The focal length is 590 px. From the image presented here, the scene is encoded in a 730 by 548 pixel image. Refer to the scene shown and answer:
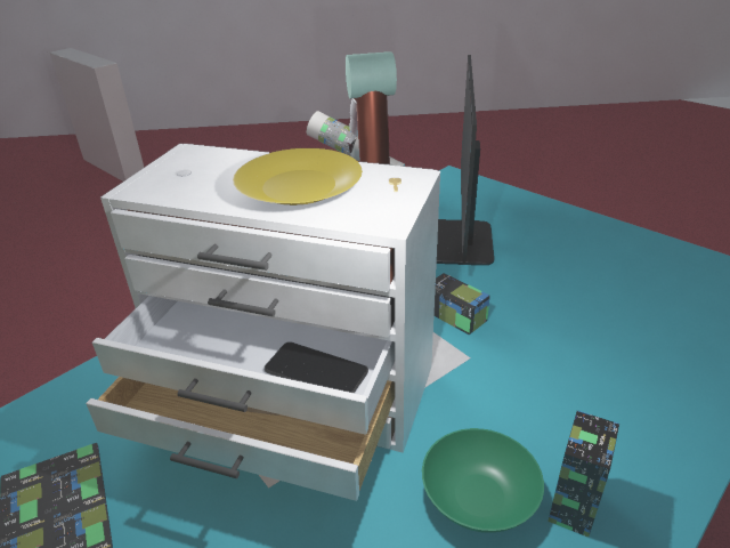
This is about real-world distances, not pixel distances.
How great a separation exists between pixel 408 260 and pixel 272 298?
22.6 cm

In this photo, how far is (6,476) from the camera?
1.003m

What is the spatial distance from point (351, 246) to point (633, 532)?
0.611 meters

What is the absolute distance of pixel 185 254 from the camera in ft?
2.995

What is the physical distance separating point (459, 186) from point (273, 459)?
1243mm

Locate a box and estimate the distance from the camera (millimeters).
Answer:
[460, 304], 1262 millimeters

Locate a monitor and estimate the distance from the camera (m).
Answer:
(452, 227), 1.649 m

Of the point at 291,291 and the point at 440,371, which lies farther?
the point at 440,371

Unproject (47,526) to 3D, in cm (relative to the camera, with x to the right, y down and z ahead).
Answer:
(-49.6, 39.4, 92.3)

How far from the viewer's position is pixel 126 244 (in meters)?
0.943

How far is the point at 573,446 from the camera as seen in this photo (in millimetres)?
832

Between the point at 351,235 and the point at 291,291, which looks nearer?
the point at 351,235

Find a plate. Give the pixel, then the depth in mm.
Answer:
(298,176), 953 mm

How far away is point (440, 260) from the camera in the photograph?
1513 mm

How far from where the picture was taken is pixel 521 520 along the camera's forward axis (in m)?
0.878

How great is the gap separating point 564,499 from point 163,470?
656 mm

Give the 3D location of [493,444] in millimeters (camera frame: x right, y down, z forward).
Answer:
(217, 288, 998)

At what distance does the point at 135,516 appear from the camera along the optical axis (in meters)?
0.945

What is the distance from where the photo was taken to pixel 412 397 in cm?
103.4

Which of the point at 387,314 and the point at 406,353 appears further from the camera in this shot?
the point at 406,353

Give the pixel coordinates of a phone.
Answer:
(316, 368)
